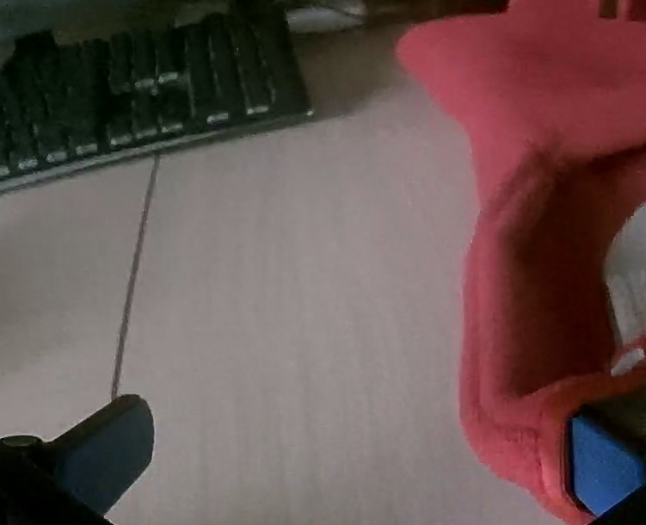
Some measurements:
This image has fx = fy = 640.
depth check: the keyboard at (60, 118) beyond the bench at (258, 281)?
Yes
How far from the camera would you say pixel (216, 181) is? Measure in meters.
Approx. 0.401m
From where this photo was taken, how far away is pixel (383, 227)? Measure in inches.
Approx. 13.6in
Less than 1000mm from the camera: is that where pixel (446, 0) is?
Yes
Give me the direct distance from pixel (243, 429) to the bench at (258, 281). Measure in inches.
Approx. 3.5in
